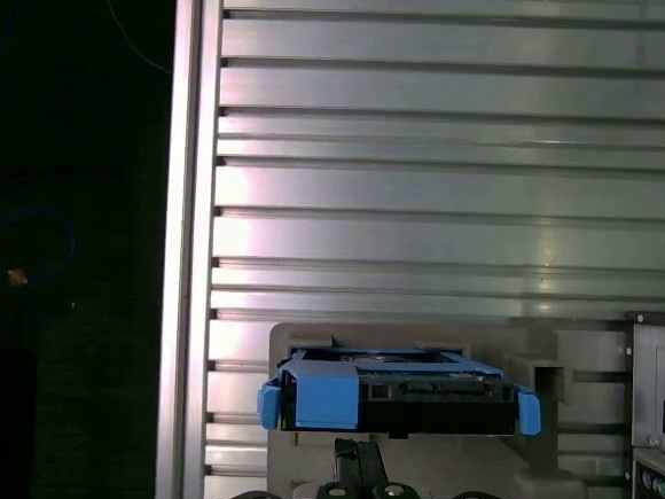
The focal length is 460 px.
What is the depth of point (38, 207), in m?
1.186
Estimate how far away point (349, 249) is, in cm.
35.2
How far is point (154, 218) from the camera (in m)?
1.178
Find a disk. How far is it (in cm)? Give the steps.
Position in the image: (400, 389)
Opposite edges: (260, 391), (534, 394)
Span in the image = sqrt((534 - 260)**2 + (394 - 391)**2) = 274 px
Physical span ~ 11.2 cm
Distance = focal length * physical span / span in the image = 460 * 11.2 / 274 = 18.8 cm
